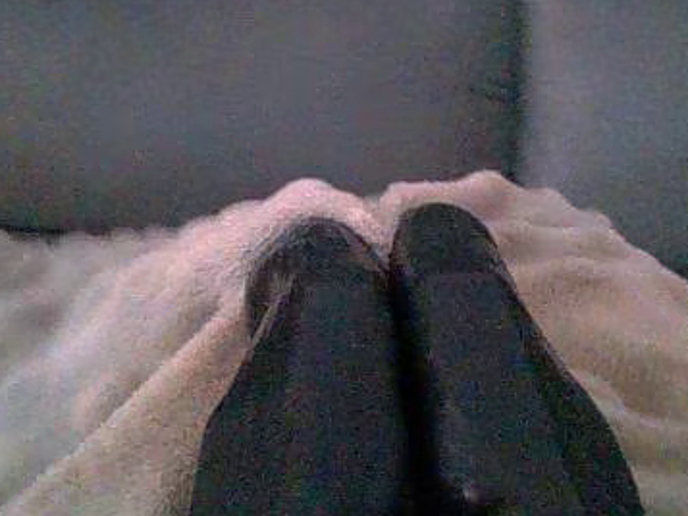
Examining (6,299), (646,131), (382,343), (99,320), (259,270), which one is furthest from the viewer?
(646,131)

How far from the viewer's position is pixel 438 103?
670 millimetres

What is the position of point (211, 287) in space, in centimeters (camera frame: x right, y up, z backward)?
(-1.9, -0.4, -11.1)

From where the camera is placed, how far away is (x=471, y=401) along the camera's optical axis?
65 millimetres

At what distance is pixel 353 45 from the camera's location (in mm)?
658

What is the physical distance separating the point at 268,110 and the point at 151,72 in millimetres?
109

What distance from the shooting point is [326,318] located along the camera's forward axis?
7.2cm

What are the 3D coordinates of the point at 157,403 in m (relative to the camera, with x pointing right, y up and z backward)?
(-0.023, -0.018, -0.097)

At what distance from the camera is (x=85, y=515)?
89mm

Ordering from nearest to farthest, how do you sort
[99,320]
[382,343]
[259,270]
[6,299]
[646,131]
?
[382,343], [259,270], [99,320], [6,299], [646,131]

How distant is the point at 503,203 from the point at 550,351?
0.080 m

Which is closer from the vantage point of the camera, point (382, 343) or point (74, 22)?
point (382, 343)

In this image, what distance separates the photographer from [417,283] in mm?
80

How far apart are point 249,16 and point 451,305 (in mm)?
626

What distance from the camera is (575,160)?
0.668m

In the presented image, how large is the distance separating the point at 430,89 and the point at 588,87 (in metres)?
0.133

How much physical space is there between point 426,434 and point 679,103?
2.153ft

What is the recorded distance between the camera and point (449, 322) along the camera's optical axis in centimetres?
7.2

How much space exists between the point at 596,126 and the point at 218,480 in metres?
0.648

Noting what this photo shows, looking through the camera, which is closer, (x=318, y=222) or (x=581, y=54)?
(x=318, y=222)

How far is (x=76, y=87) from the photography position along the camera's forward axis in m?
0.669

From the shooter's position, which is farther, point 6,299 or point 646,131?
point 646,131

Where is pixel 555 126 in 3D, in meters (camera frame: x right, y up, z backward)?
(0.182, 0.114, -0.669)
